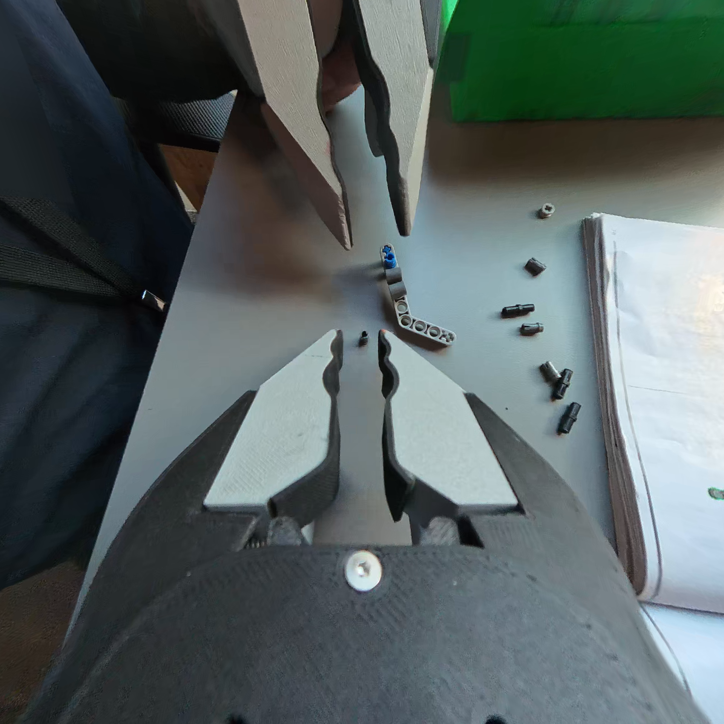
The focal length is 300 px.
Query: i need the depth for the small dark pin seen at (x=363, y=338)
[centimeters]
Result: 16.1cm
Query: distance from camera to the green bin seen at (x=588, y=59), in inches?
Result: 6.7in
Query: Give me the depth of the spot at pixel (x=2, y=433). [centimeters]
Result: 15.0cm
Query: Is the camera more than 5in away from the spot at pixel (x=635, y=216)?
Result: yes
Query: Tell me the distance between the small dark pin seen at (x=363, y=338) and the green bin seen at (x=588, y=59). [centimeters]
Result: 20.1cm
